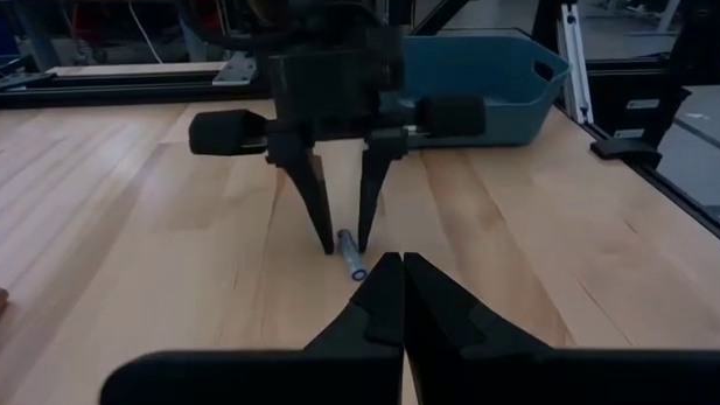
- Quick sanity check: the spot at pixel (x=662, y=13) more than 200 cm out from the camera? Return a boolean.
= True
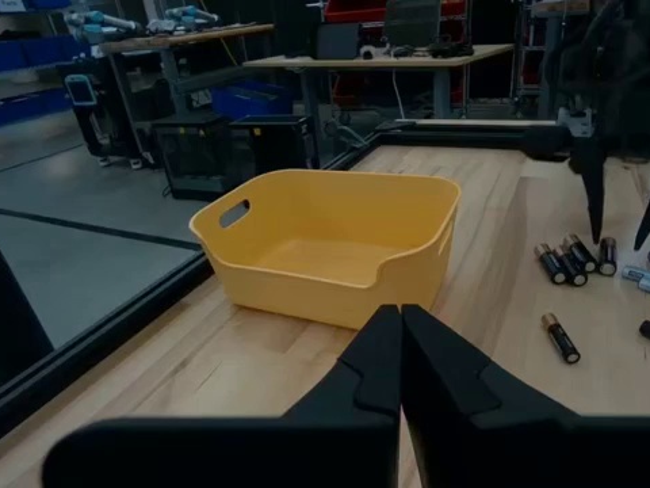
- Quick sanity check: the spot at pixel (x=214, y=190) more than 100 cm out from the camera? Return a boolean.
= True
